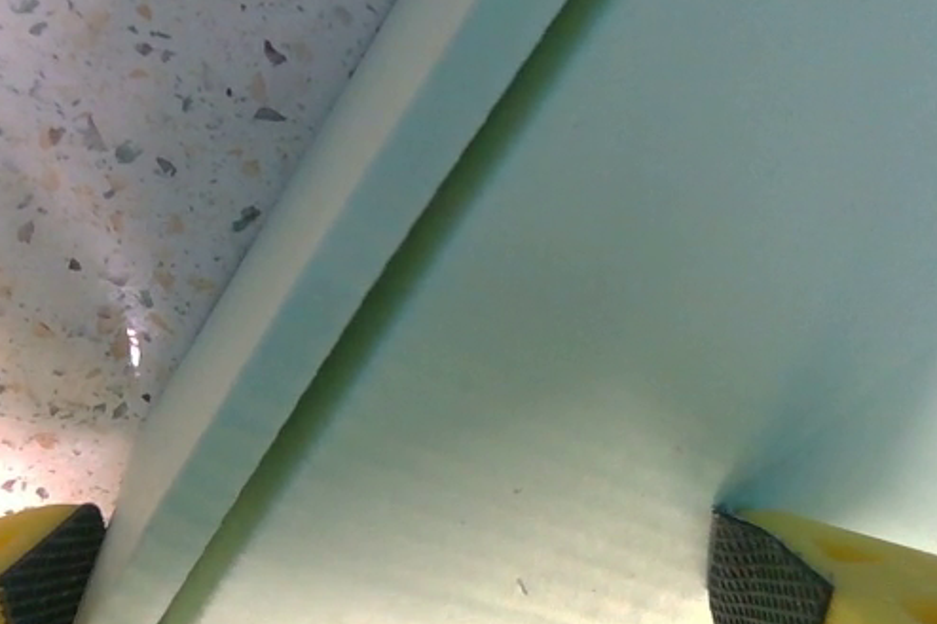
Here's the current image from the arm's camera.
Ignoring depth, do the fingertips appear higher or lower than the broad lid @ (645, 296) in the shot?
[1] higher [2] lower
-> [2]
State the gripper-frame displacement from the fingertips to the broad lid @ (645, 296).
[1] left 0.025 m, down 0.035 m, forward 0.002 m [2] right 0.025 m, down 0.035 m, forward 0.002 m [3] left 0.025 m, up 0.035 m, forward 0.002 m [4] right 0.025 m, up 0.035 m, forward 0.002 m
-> [4]
